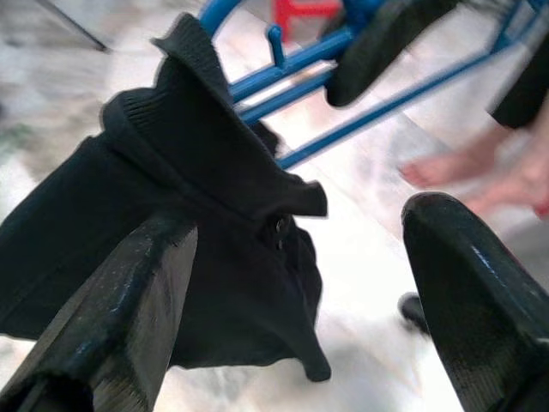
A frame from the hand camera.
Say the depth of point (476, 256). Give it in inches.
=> 2.7 inches
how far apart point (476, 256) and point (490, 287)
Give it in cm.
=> 0.7 centimeters
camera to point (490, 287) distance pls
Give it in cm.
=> 6.3 centimeters
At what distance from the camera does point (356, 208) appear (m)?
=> 0.877 meters
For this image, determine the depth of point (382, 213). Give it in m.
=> 0.864 meters
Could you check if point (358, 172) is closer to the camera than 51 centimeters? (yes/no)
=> No
